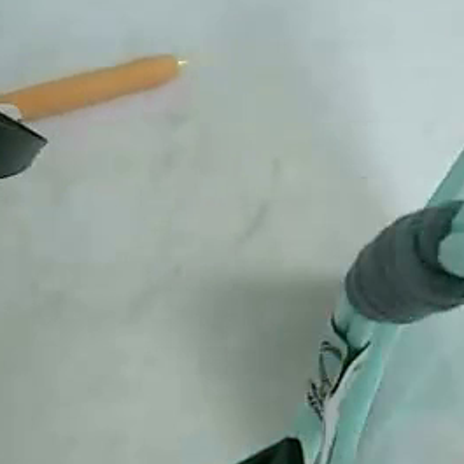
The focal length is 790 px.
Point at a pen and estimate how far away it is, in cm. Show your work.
Position in the image: (95, 83)
Edges: (14, 108), (184, 65)
Size in pixels = sqrt((184 - 14)**2 + (108 - 65)**2) = 175 px
Real size ~ 6.8 cm
Distance from the camera = focal length * real size / size in pixels = 790 * 6.8 / 175 = 30.7 cm
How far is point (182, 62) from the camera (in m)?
0.33
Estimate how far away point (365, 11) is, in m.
0.34
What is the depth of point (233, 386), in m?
0.31
